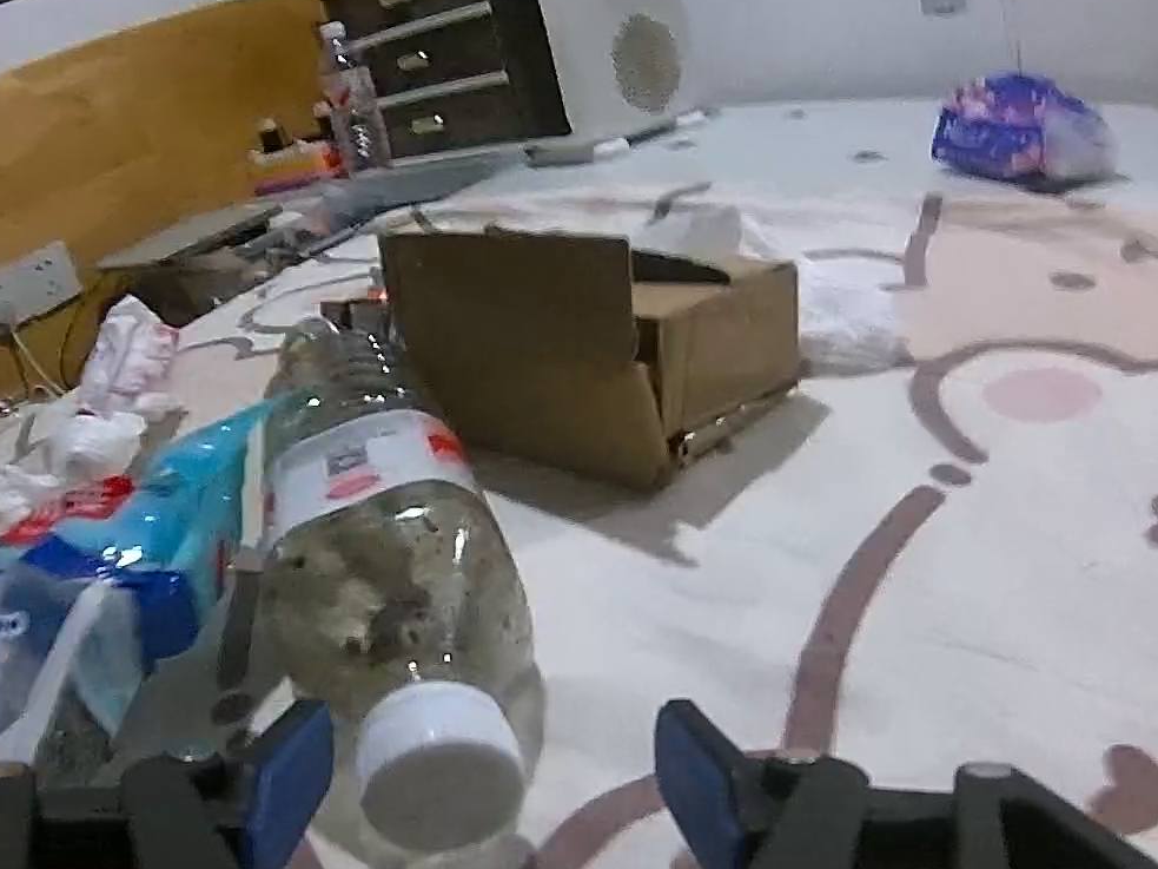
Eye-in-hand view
From the camera, how far is the bag in millimeters? No need to be exact.
Answer:
Approximately 206 millimetres.
How far does the purple packet lie from the point of view of this shot in millimeters? No need to be exact.
Answer:
Approximately 504 millimetres.
What's the overall length of the open cardboard box in millimeters? No need to be exact.
Answer:
Approximately 161 millimetres.
